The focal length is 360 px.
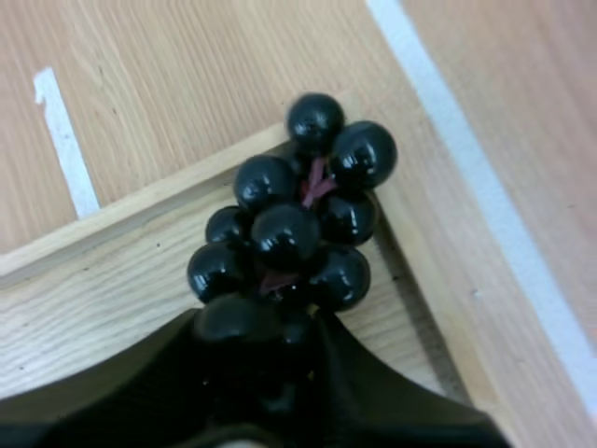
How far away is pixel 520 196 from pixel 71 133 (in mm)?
215

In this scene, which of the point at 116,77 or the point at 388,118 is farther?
the point at 116,77

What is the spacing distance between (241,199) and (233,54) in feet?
0.31

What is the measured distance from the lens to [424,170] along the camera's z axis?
155 millimetres

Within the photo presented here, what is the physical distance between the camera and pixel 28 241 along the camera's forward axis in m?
0.18

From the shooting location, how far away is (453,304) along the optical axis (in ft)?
0.42

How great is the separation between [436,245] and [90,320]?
15.5 cm

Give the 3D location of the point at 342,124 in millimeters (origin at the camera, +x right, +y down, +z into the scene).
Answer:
(14, -35, 123)

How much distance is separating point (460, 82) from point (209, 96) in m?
0.12

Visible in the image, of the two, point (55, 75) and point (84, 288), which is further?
point (55, 75)

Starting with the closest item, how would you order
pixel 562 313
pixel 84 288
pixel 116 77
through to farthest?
pixel 562 313
pixel 84 288
pixel 116 77

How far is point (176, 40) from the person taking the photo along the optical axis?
181 mm

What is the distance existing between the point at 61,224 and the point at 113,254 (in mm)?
40

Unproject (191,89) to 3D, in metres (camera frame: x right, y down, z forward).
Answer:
(-0.054, -0.068, 0.177)

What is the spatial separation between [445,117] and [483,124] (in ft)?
0.05

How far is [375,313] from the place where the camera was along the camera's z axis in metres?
0.14

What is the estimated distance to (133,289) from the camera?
0.16 meters

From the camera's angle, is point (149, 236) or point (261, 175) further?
point (149, 236)

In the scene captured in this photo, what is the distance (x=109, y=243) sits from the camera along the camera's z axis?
6.41 inches

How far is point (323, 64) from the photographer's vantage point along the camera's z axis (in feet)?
0.55

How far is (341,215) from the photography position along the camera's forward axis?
114 mm

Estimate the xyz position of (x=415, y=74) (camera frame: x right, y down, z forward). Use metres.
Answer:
(0.050, -0.069, 0.161)

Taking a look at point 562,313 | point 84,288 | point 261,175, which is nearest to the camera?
point 261,175
